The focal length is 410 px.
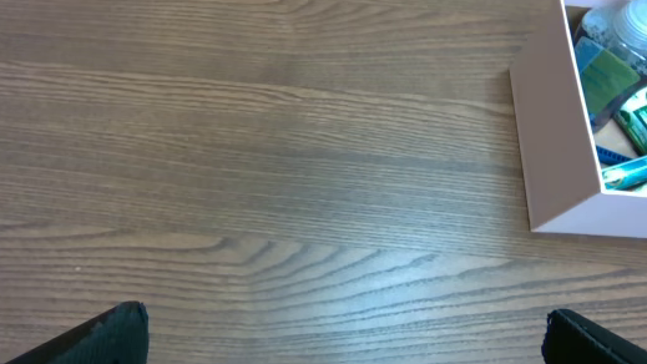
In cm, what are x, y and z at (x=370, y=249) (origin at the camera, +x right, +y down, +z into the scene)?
(4.2, 5.9, 35.2)

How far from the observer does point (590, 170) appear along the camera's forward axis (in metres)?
0.278

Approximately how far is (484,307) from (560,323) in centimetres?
27.1

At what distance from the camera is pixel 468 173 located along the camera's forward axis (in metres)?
0.380

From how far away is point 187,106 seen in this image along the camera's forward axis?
16.00 inches

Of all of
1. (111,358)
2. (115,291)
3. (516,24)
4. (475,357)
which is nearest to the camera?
(111,358)

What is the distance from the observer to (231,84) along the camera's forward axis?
16.43 inches

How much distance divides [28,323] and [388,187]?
0.313m

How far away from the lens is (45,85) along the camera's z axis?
1.360 ft

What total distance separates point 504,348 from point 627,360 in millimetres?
292

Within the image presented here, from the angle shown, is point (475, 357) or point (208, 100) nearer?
point (475, 357)

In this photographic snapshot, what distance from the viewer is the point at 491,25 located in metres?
0.452

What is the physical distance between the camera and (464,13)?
458 millimetres

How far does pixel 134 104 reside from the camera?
407 millimetres

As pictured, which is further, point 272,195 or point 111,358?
point 272,195

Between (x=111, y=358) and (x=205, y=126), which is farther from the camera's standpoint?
(x=205, y=126)

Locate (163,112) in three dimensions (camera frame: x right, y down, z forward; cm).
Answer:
(-15.5, -6.7, 40.4)

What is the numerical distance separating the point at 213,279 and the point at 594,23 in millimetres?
384

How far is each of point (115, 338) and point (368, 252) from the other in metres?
0.280

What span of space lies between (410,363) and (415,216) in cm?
12.3

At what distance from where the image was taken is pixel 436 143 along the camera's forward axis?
39.2 centimetres

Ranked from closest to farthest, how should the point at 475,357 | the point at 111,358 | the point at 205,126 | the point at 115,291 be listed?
the point at 111,358 → the point at 475,357 → the point at 115,291 → the point at 205,126

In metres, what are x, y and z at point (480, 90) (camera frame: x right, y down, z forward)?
(0.166, -0.097, 0.417)
